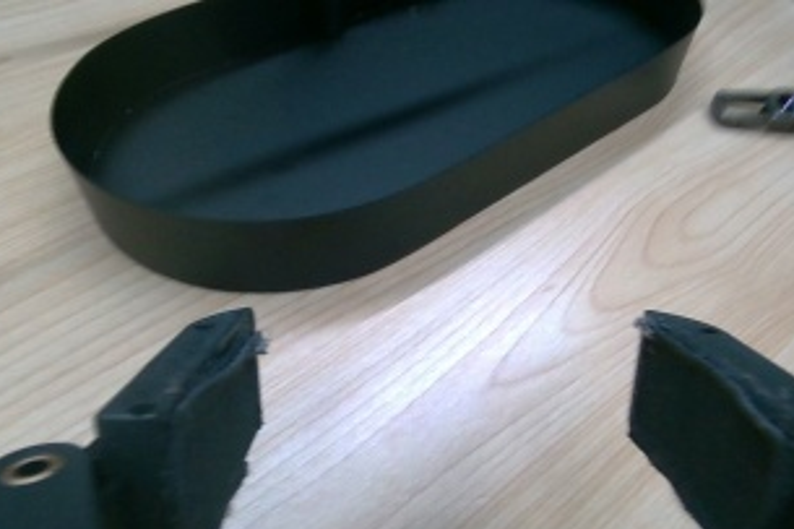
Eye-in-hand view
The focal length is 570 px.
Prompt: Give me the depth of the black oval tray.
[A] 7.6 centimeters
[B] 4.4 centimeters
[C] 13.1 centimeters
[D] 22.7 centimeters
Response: [D]

